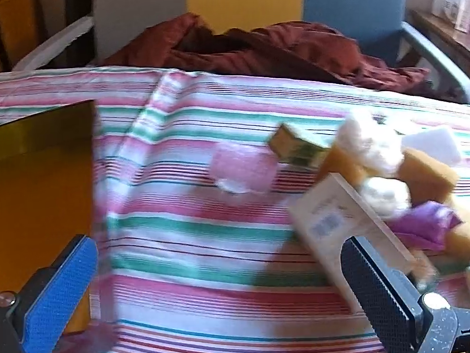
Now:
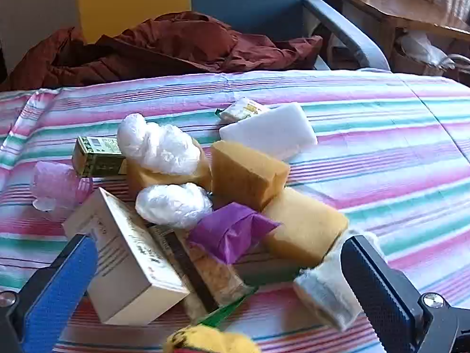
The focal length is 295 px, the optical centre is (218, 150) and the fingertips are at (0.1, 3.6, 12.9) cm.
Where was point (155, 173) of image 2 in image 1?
[367, 168]
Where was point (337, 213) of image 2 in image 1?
out of view
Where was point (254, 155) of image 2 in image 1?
[438, 164]
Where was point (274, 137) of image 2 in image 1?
[437, 152]
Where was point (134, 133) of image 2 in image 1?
[360, 128]
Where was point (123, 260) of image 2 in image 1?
[378, 243]
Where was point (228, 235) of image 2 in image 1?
[441, 226]
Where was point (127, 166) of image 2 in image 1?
[331, 159]
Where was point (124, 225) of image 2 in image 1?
[366, 211]
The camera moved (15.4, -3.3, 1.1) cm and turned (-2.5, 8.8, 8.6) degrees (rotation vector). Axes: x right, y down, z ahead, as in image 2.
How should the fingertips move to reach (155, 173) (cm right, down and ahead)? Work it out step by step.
In image 1: (367, 168)
Lens distortion: too large to triangulate
Depth by eye ≈ 25.3 cm
Right of the camera = (x - centre x) · depth / focal length = (155 - 218) · 25.3 / 295 = -5.4 cm
Down from the camera = (y - centre y) · depth / focal length = (173 - 150) · 25.3 / 295 = 2.0 cm
From the fingertips = (right, down, depth) - fingertips = (-5.4, 2.0, 25.3) - (0.1, 3.6, 12.9) = (-5.5, -1.6, 12.4) cm
If I closed now, would that point be between the fingertips? no
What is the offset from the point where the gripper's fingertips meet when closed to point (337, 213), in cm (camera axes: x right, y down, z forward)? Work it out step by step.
In image 1: out of view, so can't triangulate
Depth by eye ≈ 24.0 cm
Right of the camera ≈ 10.5 cm
Down from the camera ≈ 5.5 cm
From the fingertips = (right, down, depth) - fingertips = (10.5, 5.5, 24.0) - (0.1, 3.6, 12.9) = (10.4, 1.9, 11.1) cm
If I closed now, would that point be between the fingertips? no
